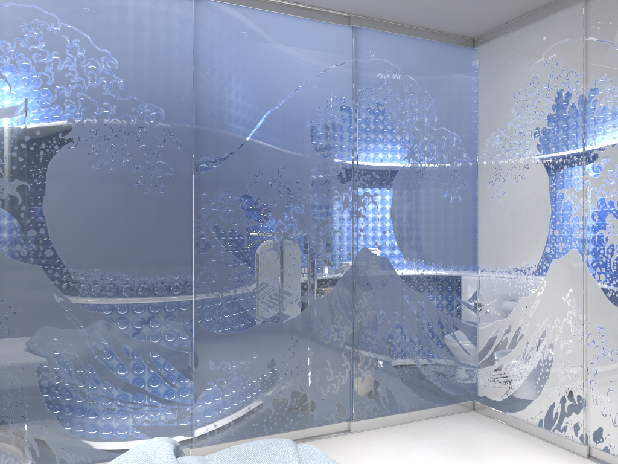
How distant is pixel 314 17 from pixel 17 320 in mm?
2472

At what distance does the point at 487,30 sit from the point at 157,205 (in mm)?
2599

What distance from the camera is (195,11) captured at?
310cm

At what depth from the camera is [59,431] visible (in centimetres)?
281

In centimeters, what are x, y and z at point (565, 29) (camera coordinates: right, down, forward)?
(156, -123, 325)

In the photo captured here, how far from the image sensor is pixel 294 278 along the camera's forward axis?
11.0 feet

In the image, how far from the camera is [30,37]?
2756mm

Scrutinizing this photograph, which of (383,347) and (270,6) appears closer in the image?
(270,6)

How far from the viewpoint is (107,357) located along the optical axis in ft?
9.57

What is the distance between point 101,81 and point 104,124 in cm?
23

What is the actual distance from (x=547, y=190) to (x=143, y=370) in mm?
2668

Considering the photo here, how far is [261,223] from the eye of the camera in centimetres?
327

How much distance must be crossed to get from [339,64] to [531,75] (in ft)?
4.11

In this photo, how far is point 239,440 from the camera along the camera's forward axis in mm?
3212

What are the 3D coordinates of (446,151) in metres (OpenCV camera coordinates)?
(0.99, -0.58, 3.85)

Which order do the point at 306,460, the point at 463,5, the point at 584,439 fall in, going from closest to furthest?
the point at 306,460 → the point at 584,439 → the point at 463,5

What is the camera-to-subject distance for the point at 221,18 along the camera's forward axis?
3164 mm

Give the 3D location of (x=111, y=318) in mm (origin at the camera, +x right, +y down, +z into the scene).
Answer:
(-1080, 473, 2923)

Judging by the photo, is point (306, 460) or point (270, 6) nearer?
point (306, 460)

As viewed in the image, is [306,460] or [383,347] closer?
[306,460]

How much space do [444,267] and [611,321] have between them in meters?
1.14

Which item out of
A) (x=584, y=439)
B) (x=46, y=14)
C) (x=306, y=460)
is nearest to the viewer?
(x=306, y=460)

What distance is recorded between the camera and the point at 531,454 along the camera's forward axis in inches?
126
